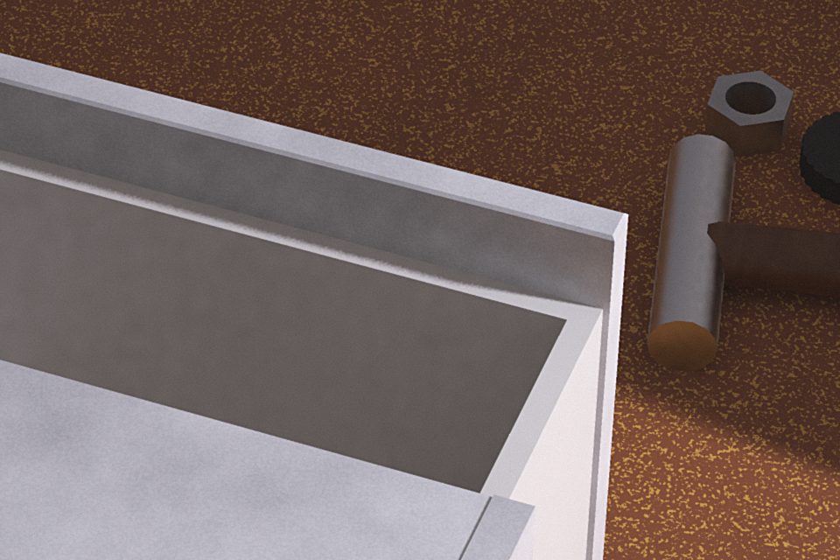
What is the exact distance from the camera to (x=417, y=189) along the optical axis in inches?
42.30

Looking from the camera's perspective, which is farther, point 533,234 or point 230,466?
point 533,234

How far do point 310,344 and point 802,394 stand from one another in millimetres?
389

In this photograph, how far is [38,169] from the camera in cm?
111.8

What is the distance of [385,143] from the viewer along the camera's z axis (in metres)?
1.57

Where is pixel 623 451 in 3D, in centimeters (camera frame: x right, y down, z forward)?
(7.7, 6.4, 144.0)

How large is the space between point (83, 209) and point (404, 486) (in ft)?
0.62

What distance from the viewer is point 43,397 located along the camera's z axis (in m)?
0.99

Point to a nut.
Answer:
(749, 100)

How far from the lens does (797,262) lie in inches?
58.58

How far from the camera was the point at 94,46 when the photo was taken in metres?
1.61

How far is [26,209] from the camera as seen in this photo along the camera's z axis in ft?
3.69

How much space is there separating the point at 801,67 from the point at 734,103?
0.04 m

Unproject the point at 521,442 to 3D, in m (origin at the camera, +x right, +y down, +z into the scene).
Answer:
(0.028, 0.044, 1.039)

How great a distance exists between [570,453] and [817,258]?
41.9cm

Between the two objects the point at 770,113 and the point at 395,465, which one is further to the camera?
the point at 770,113

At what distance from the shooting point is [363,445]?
3.738ft

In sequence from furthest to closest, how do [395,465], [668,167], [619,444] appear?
[668,167] > [619,444] > [395,465]
